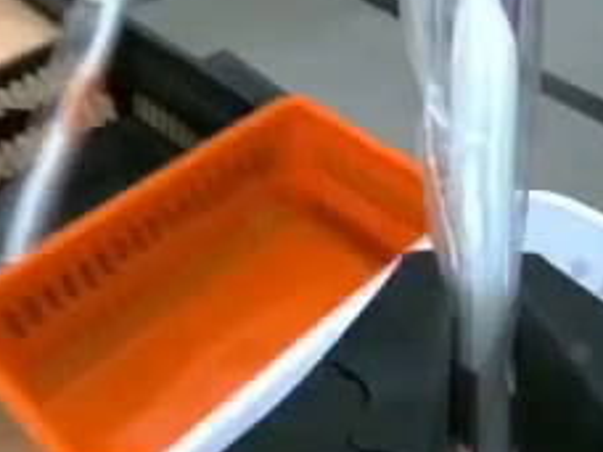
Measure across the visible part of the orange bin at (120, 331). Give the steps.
Actual size ≈ 15.2 cm
Opposite edges: (11, 413), (357, 130)
Size in pixels = √((357 − 11)² + (413 − 130)²) = 447 px
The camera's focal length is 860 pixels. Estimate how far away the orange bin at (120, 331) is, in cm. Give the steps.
Depth = focal length × actual size ÷ size in pixels = 860 × 15.2 ÷ 447 = 29.2 cm
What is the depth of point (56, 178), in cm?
34.6
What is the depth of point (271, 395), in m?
0.21
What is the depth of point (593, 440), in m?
0.07
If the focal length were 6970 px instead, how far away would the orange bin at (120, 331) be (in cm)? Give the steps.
Depth = focal length × actual size ÷ size in pixels = 6970 × 15.2 ÷ 447 = 237.0 cm
